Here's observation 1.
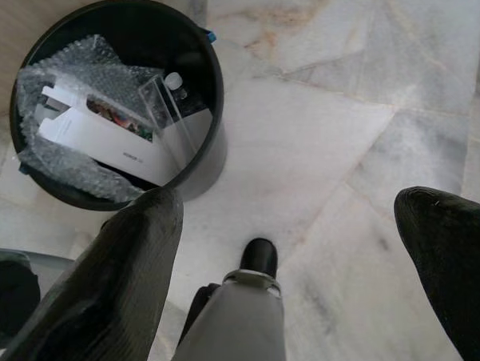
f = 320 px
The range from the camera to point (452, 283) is 7.4 cm.
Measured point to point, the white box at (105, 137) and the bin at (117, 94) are 7.3 cm apart.
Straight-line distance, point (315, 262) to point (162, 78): 44.4 cm.
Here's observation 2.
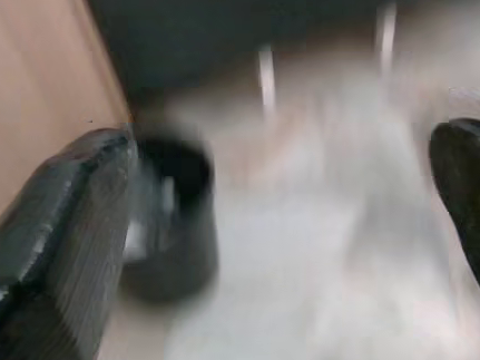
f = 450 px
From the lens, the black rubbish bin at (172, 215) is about 87.4 cm away.
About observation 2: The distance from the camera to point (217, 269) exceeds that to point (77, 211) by 95.5 cm.
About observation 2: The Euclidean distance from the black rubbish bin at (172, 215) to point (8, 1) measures 45.0 cm.
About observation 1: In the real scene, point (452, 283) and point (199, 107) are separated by 57.7 cm, point to point.
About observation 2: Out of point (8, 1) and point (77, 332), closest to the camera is point (77, 332).
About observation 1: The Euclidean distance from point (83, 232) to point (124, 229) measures 71.4 cm.
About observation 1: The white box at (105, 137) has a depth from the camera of 50.6 cm.
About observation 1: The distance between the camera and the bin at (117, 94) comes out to 51.7 cm.
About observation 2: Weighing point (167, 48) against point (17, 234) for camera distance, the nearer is point (17, 234).
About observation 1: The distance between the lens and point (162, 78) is 55.6 cm.
